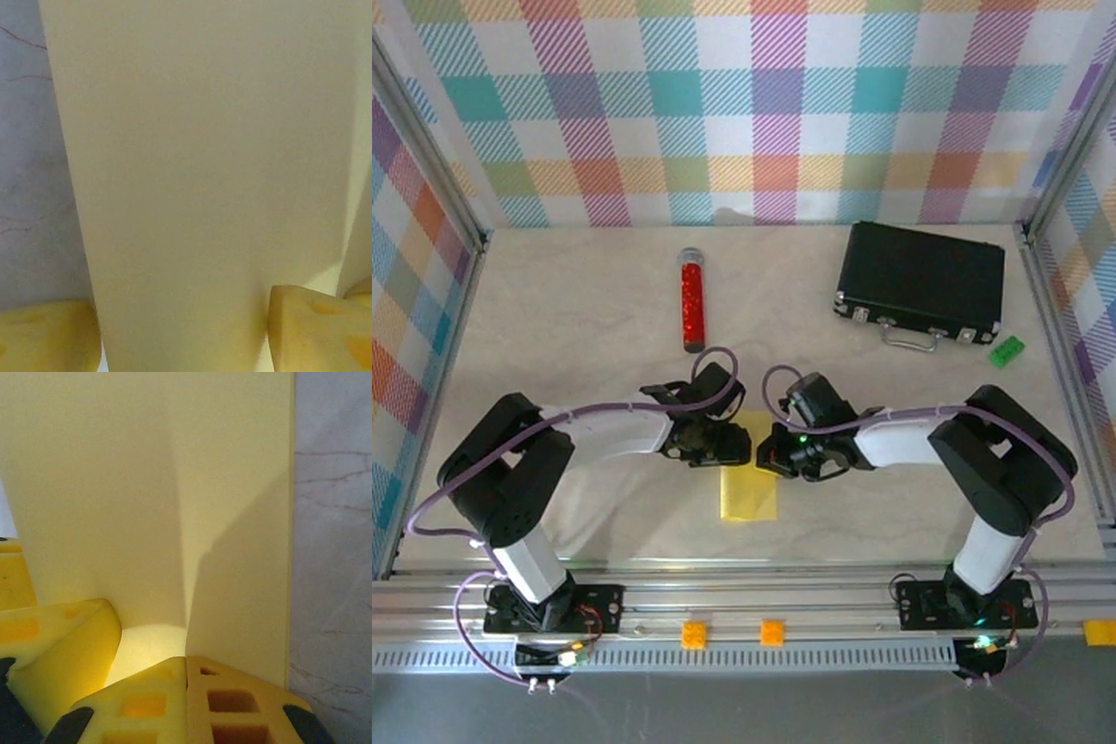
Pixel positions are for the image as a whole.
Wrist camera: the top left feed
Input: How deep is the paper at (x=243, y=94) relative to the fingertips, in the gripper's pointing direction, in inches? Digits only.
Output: 0.4
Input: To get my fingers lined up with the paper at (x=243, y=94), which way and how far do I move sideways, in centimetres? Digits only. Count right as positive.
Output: 1.3
